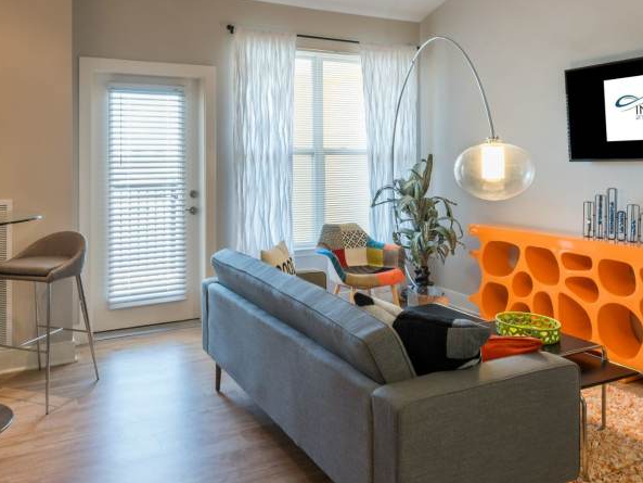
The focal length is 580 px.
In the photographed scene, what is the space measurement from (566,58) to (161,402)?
3.69 m

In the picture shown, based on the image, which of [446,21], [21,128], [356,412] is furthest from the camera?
[446,21]

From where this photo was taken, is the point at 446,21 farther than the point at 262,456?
Yes

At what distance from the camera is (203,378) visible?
140 inches

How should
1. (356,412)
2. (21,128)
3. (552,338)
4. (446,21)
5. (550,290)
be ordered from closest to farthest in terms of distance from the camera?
(356,412)
(552,338)
(21,128)
(550,290)
(446,21)

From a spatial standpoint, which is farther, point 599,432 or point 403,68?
point 403,68

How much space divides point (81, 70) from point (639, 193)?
3.93m

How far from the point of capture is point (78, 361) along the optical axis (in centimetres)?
380

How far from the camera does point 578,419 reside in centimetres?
221

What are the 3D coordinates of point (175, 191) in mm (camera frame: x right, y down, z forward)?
(-1195, -406, 4572)

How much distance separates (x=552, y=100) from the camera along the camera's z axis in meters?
4.53

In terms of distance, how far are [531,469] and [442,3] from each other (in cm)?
447

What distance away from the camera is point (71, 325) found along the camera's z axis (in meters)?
3.81

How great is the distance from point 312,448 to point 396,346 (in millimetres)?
615

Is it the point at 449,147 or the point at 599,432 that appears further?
the point at 449,147

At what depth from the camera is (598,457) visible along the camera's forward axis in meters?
2.73

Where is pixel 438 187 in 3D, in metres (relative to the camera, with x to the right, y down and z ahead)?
(1.10, -0.53, 5.67)

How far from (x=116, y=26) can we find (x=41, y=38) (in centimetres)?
75

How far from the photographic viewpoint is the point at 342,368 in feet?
6.71

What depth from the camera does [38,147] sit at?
11.6ft

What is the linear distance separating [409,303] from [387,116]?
2.11 meters

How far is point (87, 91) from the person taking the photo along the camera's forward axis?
159 inches

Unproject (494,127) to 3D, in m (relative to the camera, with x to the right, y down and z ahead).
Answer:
(1.47, -0.99, 5.12)
